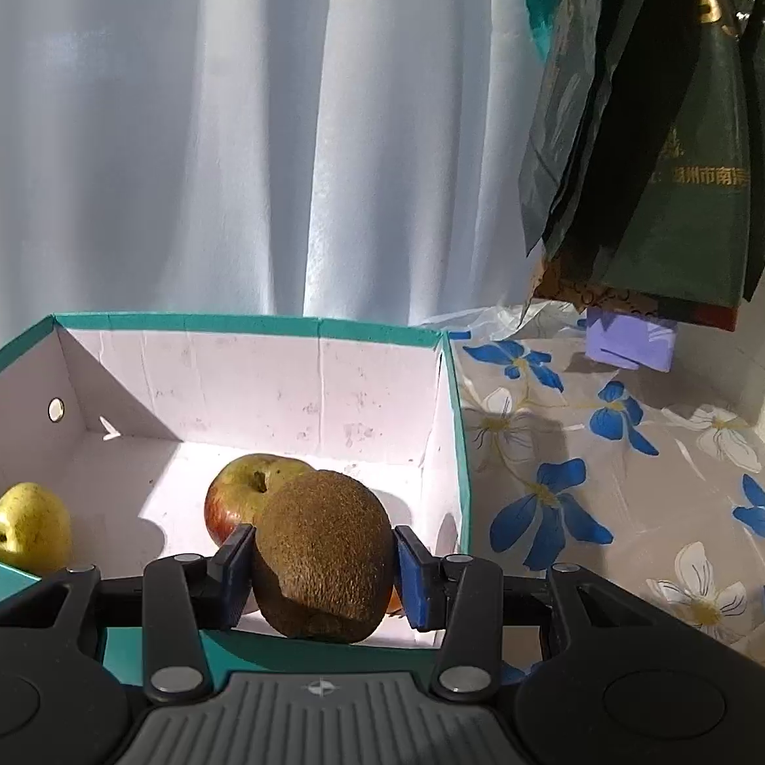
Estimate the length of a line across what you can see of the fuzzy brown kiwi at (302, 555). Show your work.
Real span ≈ 3.5 cm
Opposite edges: (253, 554), (393, 558)
Span in the image = sqrt((393 - 253)^2 + (558 - 554)^2) = 140 px
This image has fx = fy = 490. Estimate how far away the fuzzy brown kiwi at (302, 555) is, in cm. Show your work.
Distance from the camera = focal length * real span / span in the image = 490 * 3.5 / 140 = 12.2 cm
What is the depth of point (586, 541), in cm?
27.9
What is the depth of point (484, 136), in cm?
40.9
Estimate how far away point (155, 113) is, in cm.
35.6
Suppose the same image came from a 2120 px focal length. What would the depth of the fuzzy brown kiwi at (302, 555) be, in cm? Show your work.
Distance from the camera = focal length * real span / span in the image = 2120 * 3.5 / 140 = 53.0 cm
